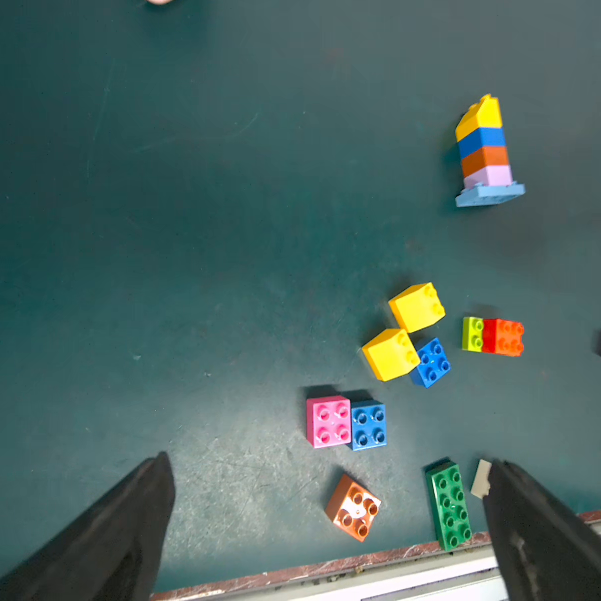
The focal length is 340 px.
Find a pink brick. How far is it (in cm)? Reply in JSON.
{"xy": [327, 411], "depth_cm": 25.7}
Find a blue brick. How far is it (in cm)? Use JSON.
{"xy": [367, 409], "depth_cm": 27.2}
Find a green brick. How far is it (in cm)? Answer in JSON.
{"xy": [443, 479], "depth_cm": 30.0}
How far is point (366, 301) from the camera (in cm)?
29.8
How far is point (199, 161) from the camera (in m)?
0.255
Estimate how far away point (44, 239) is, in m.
0.217
